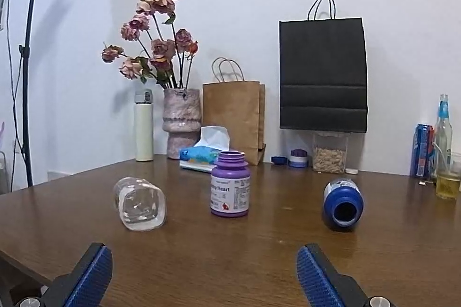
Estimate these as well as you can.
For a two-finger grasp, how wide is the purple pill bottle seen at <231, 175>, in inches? 2.4 inches
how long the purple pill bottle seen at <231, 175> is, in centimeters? 10.4 centimeters
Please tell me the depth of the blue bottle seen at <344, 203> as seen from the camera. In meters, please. 0.391 meters
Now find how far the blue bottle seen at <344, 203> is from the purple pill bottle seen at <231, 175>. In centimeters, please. 17.7 centimeters
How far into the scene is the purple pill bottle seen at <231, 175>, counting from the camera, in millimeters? 441 millimeters
